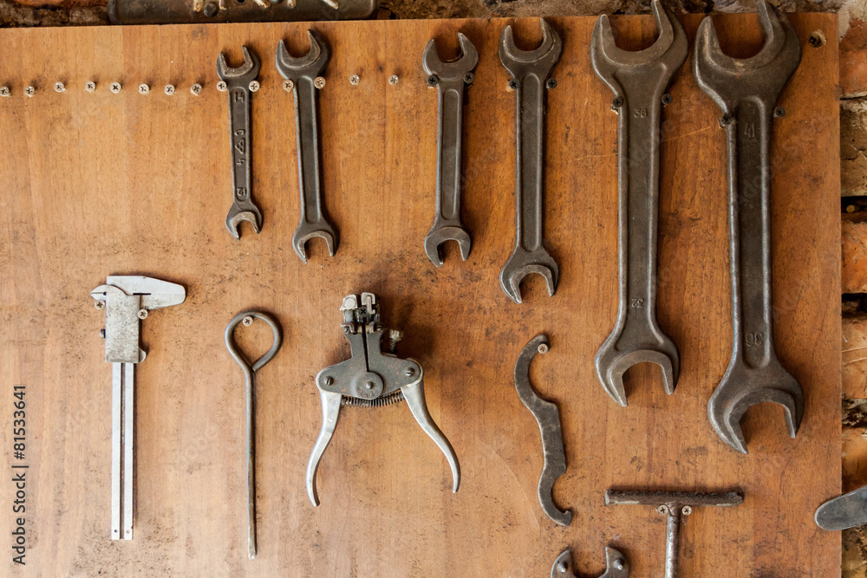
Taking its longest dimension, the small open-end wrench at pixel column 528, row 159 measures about 23.6 cm.
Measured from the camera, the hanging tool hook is 64.3 cm away.
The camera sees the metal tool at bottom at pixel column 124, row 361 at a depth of 64.3 cm.
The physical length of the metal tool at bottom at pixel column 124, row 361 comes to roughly 22.7 cm.
